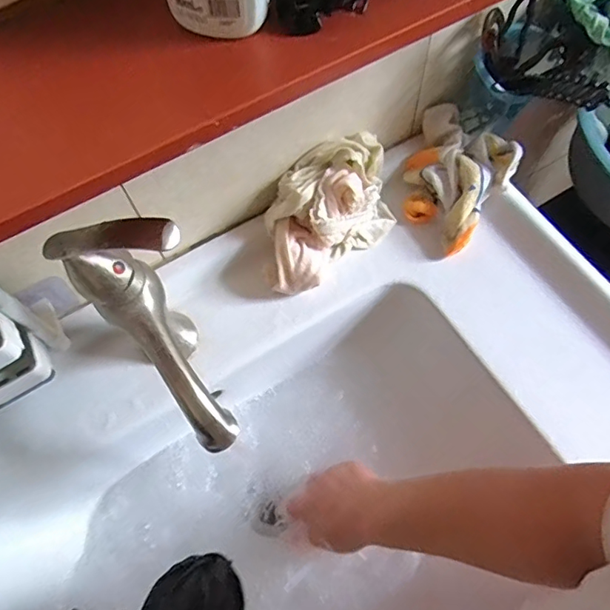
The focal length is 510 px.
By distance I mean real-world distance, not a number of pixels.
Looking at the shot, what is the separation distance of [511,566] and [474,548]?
2.7 cm

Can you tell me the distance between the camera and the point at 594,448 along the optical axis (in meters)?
0.444

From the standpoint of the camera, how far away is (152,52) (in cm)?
27.1

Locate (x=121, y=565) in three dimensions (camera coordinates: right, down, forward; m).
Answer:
(-0.180, 0.255, 0.495)

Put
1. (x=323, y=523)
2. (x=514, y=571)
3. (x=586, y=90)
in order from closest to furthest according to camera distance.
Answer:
1. (x=514, y=571)
2. (x=586, y=90)
3. (x=323, y=523)

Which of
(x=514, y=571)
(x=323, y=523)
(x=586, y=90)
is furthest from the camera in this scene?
(x=323, y=523)

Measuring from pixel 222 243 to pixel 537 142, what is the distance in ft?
2.439

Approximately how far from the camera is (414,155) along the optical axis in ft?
1.782

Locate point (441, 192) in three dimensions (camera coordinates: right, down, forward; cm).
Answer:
(14.2, -11.7, 52.4)

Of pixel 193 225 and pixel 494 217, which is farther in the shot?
pixel 494 217

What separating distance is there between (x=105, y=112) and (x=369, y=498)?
1.181 ft

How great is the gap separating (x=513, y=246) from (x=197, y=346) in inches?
13.26

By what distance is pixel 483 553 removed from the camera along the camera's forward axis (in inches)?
14.01

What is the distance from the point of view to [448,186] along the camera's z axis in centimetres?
52.1

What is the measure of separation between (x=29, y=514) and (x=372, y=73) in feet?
1.676

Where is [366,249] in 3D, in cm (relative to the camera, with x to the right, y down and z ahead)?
(6.5, -5.9, 53.0)

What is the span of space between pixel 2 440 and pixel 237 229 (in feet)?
0.955

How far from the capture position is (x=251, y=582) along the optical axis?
49.4cm

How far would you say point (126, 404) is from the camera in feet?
1.555

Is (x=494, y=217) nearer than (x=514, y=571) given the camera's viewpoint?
No

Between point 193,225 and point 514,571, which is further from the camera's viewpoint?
point 193,225

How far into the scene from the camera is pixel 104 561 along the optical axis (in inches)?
19.62

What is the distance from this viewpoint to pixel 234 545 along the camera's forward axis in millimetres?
510
